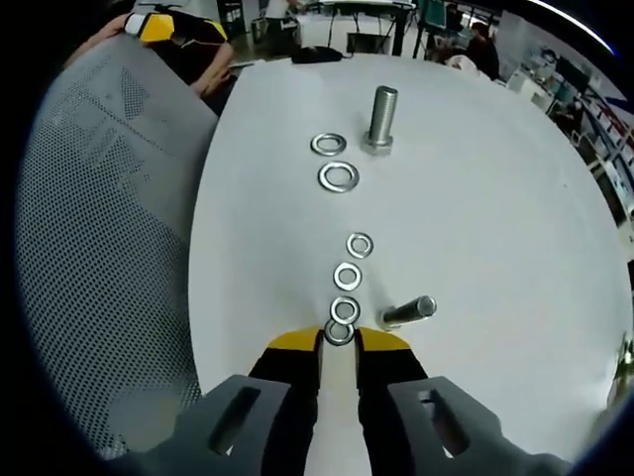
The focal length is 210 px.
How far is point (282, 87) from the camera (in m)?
0.276
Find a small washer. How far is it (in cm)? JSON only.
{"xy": [347, 287], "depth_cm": 13.5}
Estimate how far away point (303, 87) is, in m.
0.271
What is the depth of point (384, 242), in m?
0.150
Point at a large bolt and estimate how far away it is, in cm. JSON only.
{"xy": [377, 141], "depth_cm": 18.1}
